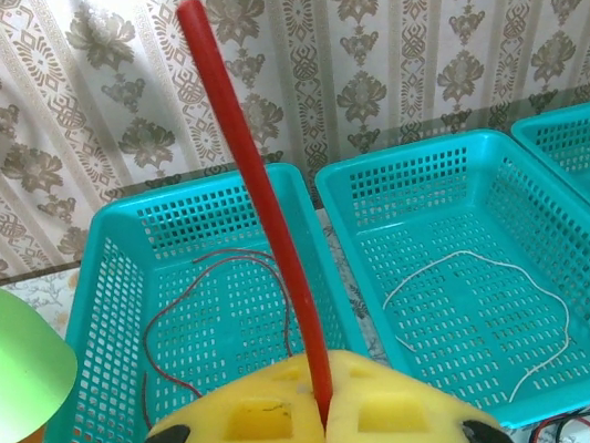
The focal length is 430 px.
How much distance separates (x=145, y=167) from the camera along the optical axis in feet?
1.886

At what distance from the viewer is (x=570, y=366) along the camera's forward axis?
42.1 centimetres

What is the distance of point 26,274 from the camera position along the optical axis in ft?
2.128

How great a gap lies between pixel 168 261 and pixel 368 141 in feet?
1.072

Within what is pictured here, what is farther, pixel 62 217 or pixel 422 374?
pixel 62 217

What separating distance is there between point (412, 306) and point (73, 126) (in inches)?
17.84

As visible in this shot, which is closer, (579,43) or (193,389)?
(193,389)

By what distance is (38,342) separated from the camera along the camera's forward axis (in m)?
0.279

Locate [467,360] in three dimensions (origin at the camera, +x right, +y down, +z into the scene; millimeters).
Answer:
(181, 146, 443)

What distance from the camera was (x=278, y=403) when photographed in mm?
72

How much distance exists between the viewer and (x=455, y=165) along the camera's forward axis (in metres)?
0.579

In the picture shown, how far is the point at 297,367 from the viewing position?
84 millimetres

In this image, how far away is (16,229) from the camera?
1.960 ft

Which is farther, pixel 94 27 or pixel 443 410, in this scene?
pixel 94 27

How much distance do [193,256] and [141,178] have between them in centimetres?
12.5

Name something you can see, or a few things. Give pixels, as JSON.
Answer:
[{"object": "thin dark red cable", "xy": [228, 259]}]

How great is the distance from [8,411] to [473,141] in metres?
0.551

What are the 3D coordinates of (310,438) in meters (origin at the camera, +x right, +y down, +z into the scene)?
(0.002, 0.031, 0.061)
